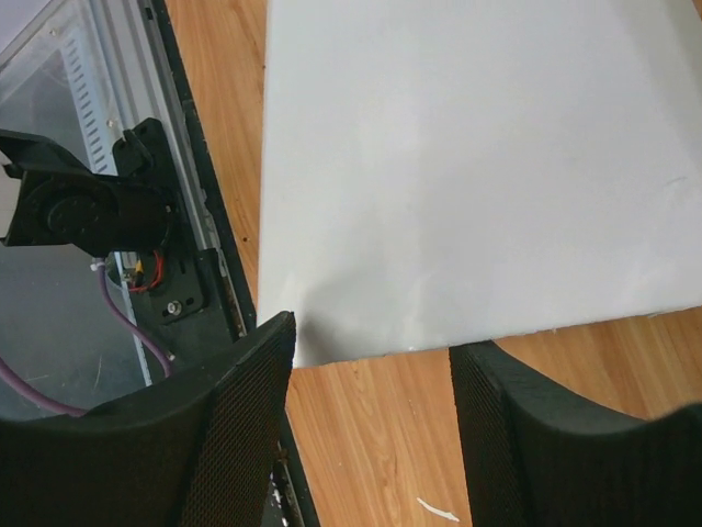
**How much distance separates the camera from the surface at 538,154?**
About 12.8 cm

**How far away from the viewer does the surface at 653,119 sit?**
About 11.9 cm

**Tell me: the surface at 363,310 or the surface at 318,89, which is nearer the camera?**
The surface at 363,310

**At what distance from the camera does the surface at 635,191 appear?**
About 11.7 cm

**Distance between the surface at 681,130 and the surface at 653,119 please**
About 0.8 cm

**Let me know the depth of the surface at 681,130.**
About 11.6 cm

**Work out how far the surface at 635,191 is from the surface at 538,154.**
About 2.7 cm

